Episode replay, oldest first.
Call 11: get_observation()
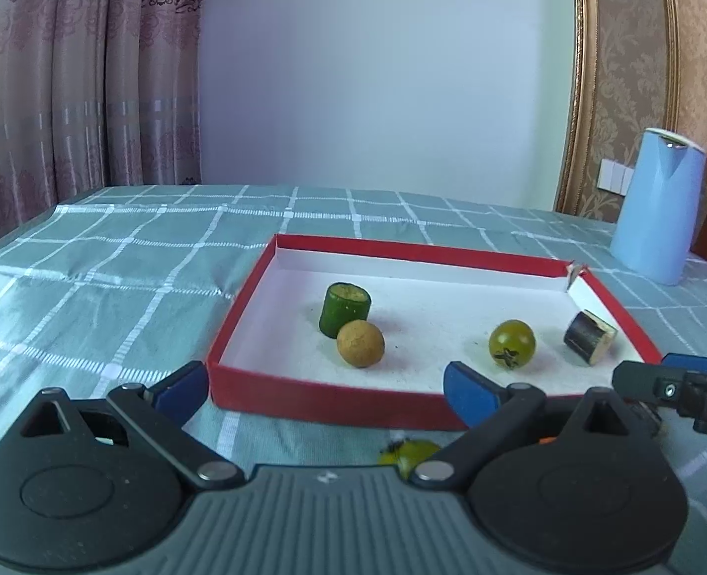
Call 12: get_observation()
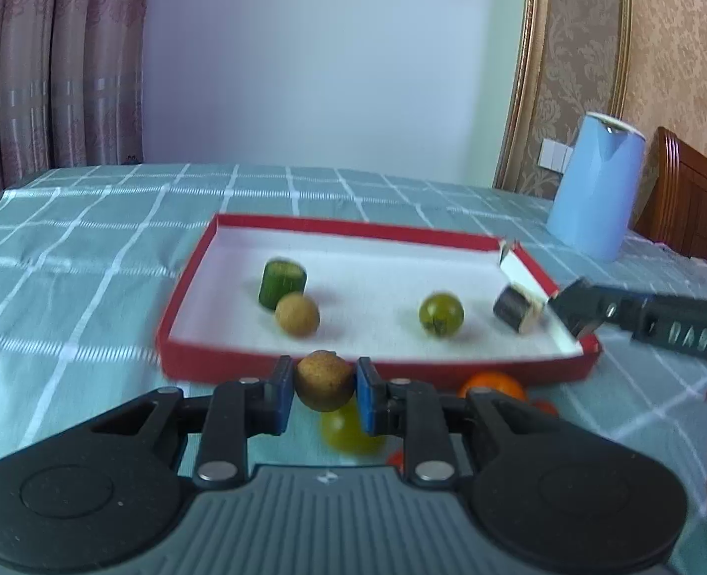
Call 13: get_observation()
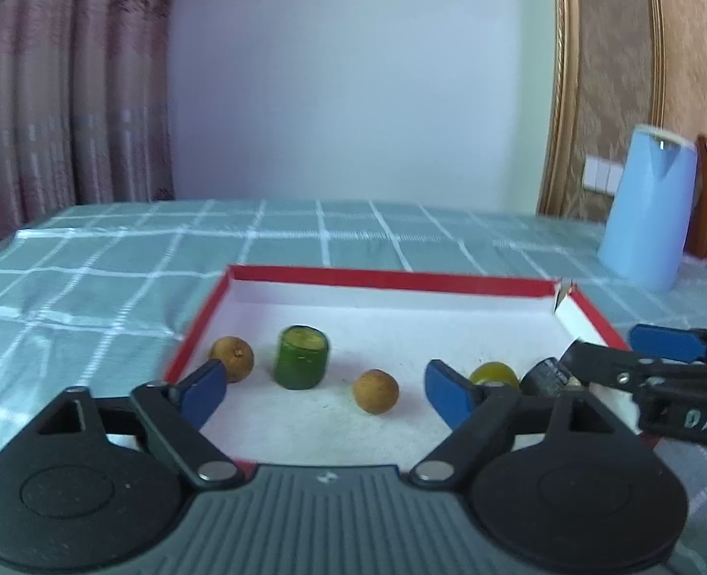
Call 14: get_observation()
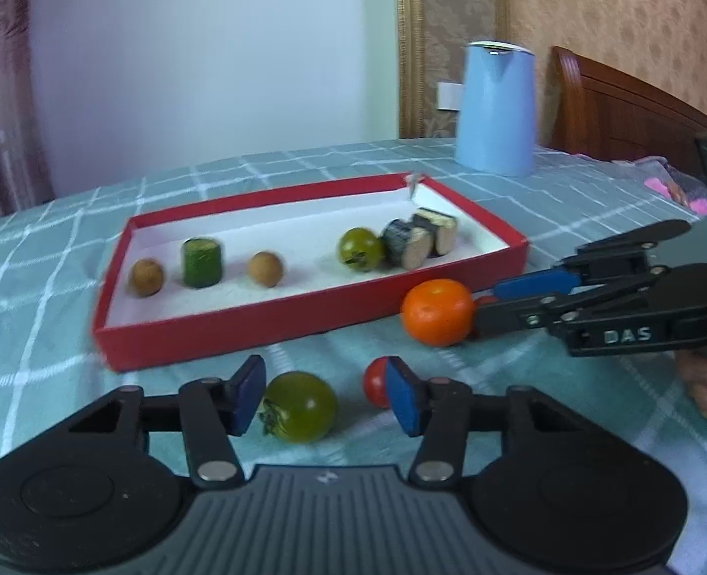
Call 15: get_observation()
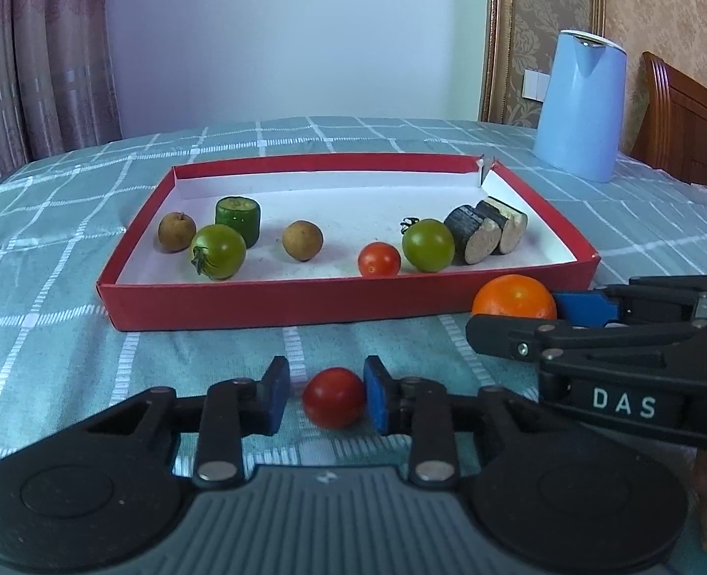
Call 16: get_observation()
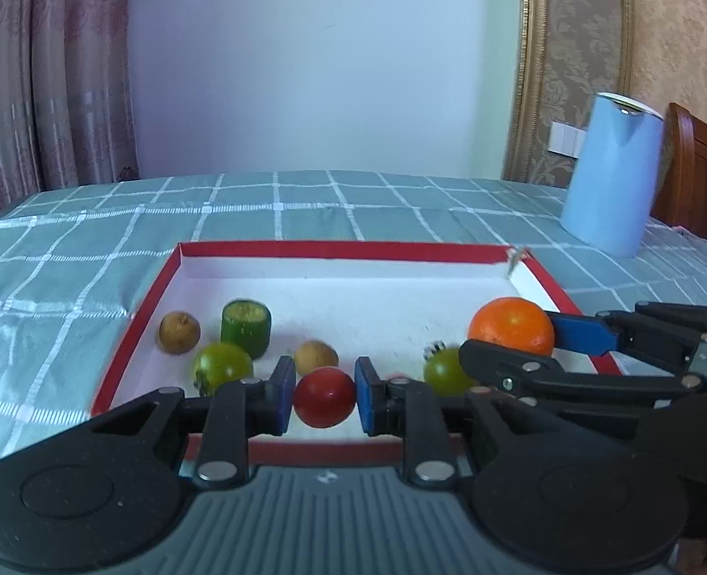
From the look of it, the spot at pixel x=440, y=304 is 300 millimeters from the camera.
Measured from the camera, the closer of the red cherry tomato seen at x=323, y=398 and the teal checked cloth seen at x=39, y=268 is the red cherry tomato.
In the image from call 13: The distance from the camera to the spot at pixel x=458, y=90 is 928 millimeters.
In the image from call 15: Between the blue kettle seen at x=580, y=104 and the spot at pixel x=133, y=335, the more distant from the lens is the blue kettle seen at x=580, y=104.
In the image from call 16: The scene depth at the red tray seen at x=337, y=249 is 310 millimeters.
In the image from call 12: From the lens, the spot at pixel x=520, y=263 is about 367 millimeters away.
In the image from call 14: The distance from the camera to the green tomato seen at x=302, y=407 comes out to 148 millimeters.
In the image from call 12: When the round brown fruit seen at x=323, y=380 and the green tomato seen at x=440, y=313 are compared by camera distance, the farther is the green tomato.
